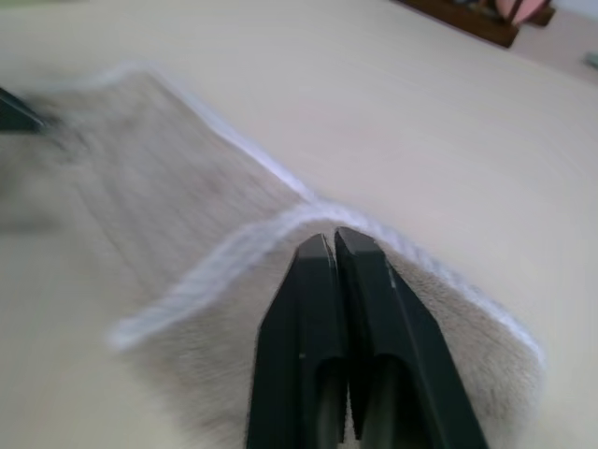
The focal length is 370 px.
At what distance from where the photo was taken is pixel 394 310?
6.4 centimetres

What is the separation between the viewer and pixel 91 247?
0.18 m

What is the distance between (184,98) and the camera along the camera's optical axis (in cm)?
26.4

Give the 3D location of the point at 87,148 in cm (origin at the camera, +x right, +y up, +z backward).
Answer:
(-12.8, 4.6, -22.6)

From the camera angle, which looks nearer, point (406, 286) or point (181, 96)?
point (406, 286)

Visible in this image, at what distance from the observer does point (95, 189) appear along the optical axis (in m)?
0.20

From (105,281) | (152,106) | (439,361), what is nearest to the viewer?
(439,361)

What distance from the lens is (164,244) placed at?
0.18 metres

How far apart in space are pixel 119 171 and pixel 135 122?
4.5 cm

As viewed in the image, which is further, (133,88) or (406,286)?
(133,88)

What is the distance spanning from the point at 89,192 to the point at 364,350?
0.636 feet

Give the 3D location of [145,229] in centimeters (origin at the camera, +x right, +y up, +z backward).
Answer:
(-7.7, -0.3, -18.9)

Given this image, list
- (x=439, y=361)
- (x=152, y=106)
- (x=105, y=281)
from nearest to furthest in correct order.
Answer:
(x=439, y=361) → (x=105, y=281) → (x=152, y=106)

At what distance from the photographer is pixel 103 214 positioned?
0.19 metres

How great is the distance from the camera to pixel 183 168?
21.7cm

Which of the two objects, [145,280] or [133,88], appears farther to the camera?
[133,88]

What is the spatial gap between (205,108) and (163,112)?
0.03 meters

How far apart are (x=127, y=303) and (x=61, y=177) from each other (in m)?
0.10

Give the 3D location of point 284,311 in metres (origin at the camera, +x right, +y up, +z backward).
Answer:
(-0.002, -0.016, -0.068)

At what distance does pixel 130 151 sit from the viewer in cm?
22.6

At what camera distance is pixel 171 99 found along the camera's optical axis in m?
0.26

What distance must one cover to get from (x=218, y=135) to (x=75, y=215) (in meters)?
0.10

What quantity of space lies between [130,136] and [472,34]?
0.37 meters
